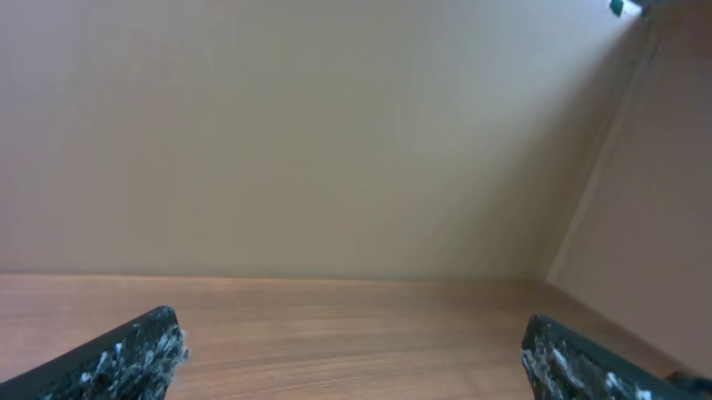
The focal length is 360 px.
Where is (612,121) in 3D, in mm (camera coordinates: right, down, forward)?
(673, -210, 941)

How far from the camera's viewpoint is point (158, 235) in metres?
0.611

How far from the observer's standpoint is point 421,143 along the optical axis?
746 millimetres

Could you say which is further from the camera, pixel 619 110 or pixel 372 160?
pixel 619 110

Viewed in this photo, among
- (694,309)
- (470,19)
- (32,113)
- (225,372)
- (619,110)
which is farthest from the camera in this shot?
(619,110)

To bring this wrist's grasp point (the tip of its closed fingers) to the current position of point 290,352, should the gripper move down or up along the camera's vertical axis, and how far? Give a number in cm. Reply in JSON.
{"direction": "down", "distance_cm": 18.6}

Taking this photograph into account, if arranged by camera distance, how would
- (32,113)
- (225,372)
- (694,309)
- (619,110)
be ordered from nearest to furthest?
(225,372), (32,113), (694,309), (619,110)

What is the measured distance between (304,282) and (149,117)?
1.314 ft

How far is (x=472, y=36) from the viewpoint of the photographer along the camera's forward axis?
2.299ft

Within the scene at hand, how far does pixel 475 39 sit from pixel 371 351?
611mm

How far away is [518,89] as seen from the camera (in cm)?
79.1

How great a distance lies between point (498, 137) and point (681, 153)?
42.0 cm

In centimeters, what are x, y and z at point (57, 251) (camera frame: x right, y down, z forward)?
(-46.9, 7.9, 56.0)

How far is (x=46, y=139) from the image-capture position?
1.657 feet

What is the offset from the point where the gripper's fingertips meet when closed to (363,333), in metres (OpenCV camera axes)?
(0.012, 0.190, 0.512)

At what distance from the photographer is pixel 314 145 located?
0.660 meters

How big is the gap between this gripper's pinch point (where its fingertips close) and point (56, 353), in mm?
506

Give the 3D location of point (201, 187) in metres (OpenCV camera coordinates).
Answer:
(-0.263, -0.024, 0.611)

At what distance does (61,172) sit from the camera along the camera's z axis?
0.526 m

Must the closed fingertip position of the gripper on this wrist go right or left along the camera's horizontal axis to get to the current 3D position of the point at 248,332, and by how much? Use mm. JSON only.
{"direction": "left", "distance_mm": 162}

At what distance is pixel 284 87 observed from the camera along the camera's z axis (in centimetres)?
60.3

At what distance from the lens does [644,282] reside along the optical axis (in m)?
0.858

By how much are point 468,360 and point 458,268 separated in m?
0.336

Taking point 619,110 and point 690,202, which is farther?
point 619,110

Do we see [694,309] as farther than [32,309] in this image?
Yes

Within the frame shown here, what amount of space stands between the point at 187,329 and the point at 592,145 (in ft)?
3.362

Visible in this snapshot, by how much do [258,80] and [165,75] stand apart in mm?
136
